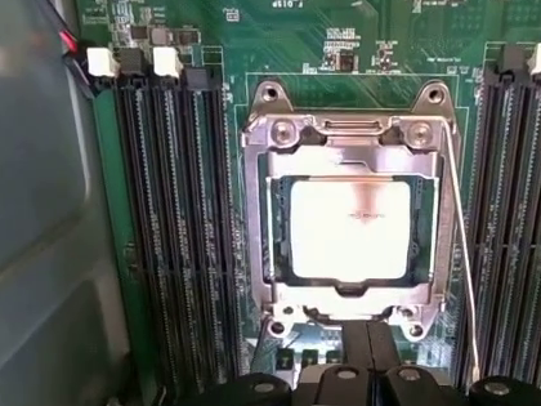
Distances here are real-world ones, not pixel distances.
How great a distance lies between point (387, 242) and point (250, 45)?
0.084 metres

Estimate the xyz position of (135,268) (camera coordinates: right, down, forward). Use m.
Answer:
(-0.053, 0.026, 0.208)

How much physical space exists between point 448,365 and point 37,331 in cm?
15.6

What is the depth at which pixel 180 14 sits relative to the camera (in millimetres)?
171

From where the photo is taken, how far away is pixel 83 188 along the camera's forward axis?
0.616 ft

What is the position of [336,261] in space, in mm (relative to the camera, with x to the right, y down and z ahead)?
(25, 22, 187)

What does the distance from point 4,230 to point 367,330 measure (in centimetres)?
10.4

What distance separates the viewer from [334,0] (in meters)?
0.163

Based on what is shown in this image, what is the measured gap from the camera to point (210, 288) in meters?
0.207

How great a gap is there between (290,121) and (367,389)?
9.7 centimetres

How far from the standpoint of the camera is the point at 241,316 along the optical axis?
0.692ft

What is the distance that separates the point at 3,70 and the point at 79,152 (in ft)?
0.148

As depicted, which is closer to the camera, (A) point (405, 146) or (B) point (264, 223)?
(A) point (405, 146)

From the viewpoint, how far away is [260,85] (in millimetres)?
174

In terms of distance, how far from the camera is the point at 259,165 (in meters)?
0.183

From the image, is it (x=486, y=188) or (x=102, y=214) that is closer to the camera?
(x=486, y=188)

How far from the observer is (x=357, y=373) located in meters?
0.113

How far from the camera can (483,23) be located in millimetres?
158

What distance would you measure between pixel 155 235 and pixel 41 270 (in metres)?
0.046

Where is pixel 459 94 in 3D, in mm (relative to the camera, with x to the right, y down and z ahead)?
(65, -37, 168)

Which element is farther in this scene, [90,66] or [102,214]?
[102,214]
